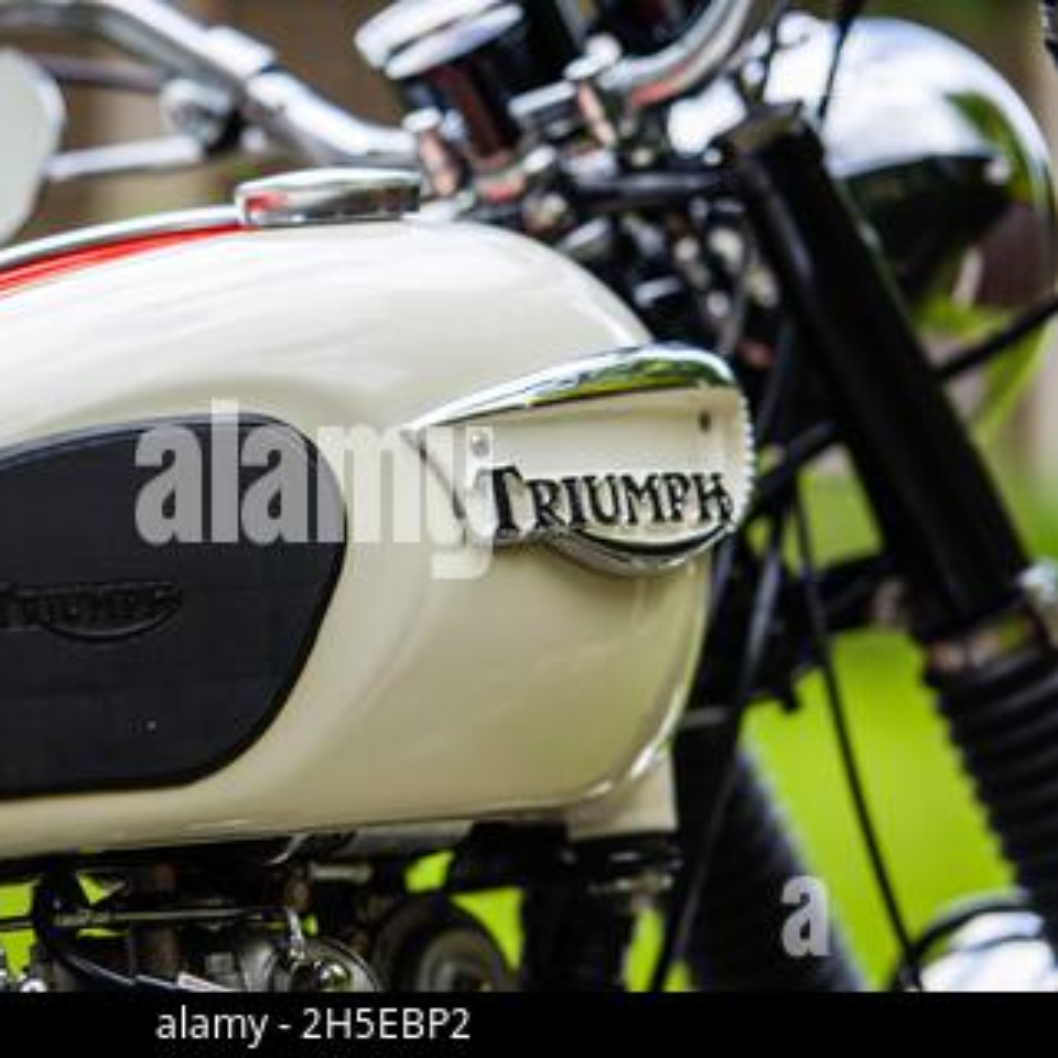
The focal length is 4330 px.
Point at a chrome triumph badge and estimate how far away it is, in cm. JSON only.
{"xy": [603, 457], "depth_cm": 169.0}
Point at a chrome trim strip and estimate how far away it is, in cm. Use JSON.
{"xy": [593, 381], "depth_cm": 168.6}
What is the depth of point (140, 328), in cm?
160.7
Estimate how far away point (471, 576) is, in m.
1.641
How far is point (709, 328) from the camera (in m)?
2.015
